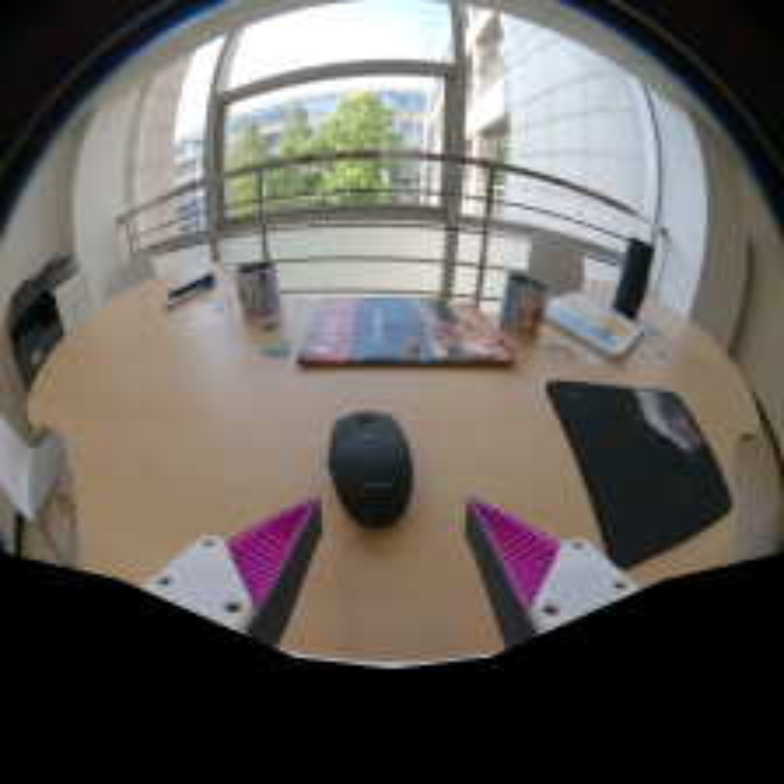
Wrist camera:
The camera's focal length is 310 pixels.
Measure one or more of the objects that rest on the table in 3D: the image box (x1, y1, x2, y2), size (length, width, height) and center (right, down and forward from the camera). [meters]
1. black computer mouse: [329, 413, 413, 528], [0.095, 0.059, 0.036], [-0.016, 0.059, 0.232] m

